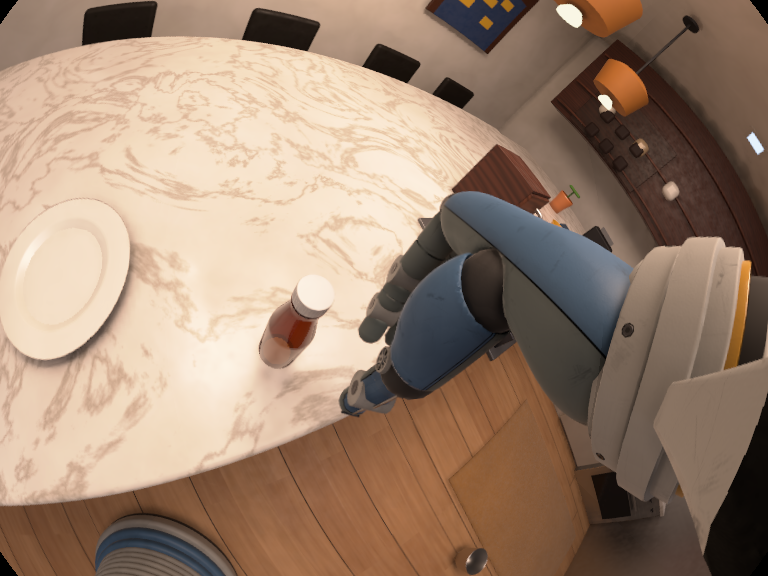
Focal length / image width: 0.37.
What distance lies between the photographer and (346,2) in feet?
3.662

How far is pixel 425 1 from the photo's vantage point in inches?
48.66

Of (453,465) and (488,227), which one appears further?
(453,465)

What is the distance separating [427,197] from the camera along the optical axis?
75.3 cm

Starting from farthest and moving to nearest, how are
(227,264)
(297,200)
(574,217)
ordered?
(574,217)
(297,200)
(227,264)

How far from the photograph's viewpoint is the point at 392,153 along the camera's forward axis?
2.569 ft

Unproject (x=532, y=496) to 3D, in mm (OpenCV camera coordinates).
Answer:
(1129, 1584, 1507)

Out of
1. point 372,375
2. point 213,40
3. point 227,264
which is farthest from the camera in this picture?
point 213,40

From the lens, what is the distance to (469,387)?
171.7 centimetres

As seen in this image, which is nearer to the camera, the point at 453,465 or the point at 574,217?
the point at 453,465

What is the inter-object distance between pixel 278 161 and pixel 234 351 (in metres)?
0.405

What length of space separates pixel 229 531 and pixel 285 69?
1795 mm

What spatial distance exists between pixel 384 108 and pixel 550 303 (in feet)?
3.729

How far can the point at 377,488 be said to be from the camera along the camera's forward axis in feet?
3.654

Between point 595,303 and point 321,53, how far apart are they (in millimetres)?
2198

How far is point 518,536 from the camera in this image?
4.179 feet

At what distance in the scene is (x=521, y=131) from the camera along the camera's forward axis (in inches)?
110.93

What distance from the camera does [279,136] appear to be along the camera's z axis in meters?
0.565

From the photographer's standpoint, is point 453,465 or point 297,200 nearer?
point 297,200

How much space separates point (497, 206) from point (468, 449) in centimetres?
175.8

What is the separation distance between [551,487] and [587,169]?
317.7cm

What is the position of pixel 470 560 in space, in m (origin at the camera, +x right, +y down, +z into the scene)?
(0.508, 1.600, 1.035)

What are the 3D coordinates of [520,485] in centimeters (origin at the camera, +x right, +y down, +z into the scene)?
(98.6, 142.6, 150.8)
